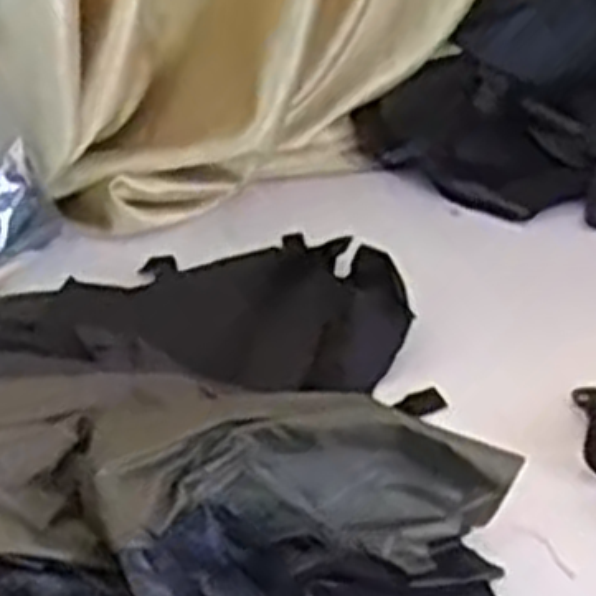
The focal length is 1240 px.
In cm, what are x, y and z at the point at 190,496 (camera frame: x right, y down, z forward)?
(-5.6, 10.5, 65.8)

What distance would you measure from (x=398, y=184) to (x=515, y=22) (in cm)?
23.6

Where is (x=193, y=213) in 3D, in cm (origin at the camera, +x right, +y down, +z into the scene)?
(-9.0, -7.3, 108.6)

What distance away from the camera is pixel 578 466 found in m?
0.84

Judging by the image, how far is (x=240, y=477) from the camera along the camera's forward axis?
0.69 metres

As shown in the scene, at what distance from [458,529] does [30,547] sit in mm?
240

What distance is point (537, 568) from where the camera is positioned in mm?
751

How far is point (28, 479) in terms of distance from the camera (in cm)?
66.6

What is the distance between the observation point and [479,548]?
76.2cm

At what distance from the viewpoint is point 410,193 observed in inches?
46.92

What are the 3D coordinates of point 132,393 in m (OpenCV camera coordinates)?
(-0.101, 0.059, 0.768)

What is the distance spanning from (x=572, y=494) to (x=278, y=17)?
496mm

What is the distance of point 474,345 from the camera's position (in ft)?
3.13

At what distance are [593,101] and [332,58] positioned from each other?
0.895 ft

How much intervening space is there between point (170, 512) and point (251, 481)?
5.5 centimetres

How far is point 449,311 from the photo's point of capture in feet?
3.20

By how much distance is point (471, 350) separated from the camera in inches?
37.43

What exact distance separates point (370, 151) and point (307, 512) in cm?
64.0
